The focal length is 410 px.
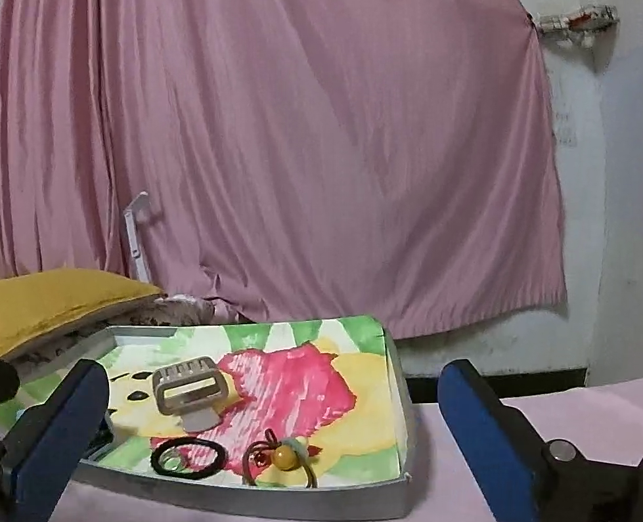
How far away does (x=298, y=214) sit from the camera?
1361 millimetres

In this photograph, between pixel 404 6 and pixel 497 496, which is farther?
pixel 404 6

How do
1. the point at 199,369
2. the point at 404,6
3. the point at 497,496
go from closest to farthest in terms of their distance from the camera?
the point at 497,496, the point at 199,369, the point at 404,6

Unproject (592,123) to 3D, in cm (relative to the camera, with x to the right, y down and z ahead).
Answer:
(97.6, -46.5, 113.4)

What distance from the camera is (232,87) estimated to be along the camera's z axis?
1.27 m

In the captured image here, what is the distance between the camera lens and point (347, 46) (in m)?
1.16

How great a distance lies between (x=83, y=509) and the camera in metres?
0.20

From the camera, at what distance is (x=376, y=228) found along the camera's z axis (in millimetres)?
1304

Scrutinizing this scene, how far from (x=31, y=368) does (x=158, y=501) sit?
0.57m

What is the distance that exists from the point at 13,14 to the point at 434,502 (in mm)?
2356

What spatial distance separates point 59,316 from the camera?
0.65 metres

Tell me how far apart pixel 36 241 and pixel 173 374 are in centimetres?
181.9

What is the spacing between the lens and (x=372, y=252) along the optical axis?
4.364 feet

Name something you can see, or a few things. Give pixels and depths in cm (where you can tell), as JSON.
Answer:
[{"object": "black hair tie", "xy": [188, 459]}, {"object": "bead hair tie", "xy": [284, 457]}, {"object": "yellow pillow", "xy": [24, 306], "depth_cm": 62.4}, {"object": "shallow grey tray", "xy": [333, 503], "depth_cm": 20.3}]

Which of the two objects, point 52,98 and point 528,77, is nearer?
point 528,77

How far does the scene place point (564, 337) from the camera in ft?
4.32

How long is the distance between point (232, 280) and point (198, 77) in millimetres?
762

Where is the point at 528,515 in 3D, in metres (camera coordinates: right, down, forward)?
(0.043, 0.050, 0.061)
